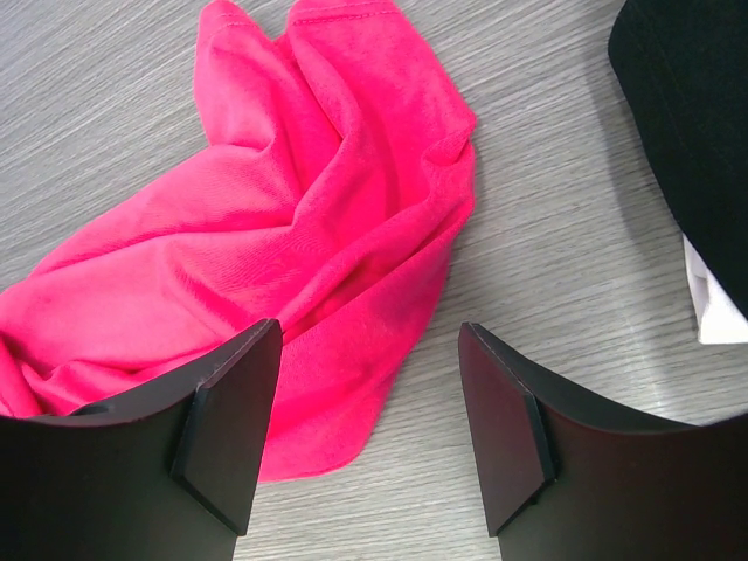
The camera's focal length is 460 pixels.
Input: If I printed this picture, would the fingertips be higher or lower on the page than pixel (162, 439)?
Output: Higher
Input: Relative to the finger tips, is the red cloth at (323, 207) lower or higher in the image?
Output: Higher
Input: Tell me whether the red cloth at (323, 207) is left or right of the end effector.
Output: Left
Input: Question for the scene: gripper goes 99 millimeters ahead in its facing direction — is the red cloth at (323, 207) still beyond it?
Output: No
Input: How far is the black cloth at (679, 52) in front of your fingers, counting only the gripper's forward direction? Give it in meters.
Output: ~0.063 meters
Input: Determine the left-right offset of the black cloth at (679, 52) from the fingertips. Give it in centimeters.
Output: Right: 9.7 centimeters
